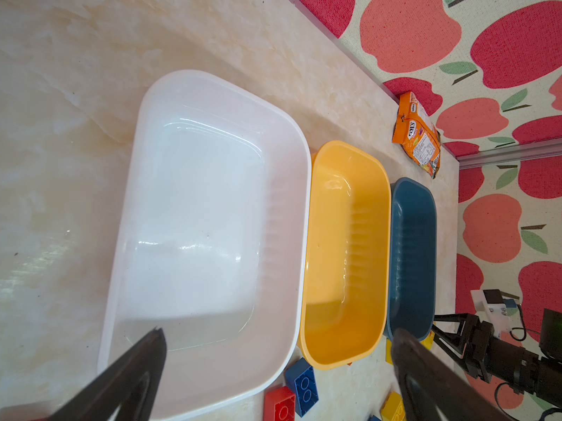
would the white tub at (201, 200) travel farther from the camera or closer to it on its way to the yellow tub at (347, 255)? Farther
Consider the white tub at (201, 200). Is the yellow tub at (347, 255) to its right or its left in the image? Right
